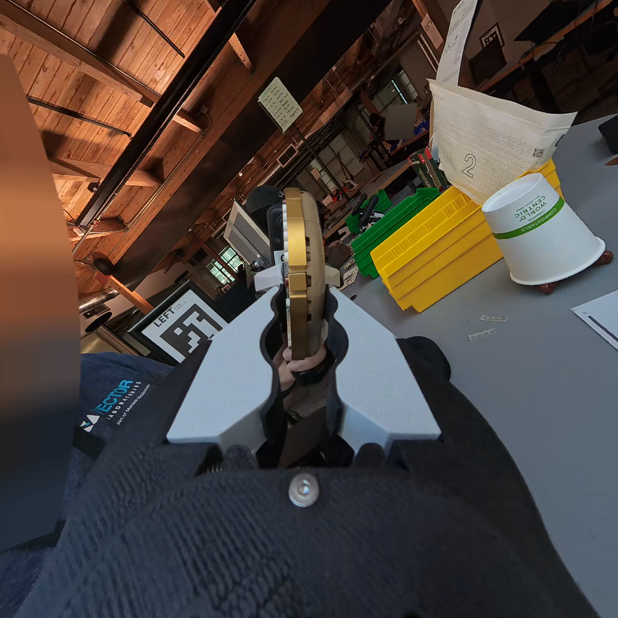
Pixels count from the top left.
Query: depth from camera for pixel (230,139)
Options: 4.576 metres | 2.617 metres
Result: 4.576 metres
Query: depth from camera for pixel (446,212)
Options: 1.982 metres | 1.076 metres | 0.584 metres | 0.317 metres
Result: 0.584 metres
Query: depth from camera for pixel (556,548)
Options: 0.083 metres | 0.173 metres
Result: 0.173 metres
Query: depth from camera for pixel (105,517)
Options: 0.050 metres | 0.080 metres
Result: 0.050 metres
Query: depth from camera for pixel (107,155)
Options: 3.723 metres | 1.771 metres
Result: 3.723 metres
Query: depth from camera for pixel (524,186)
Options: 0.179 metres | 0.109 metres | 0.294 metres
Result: 0.294 metres
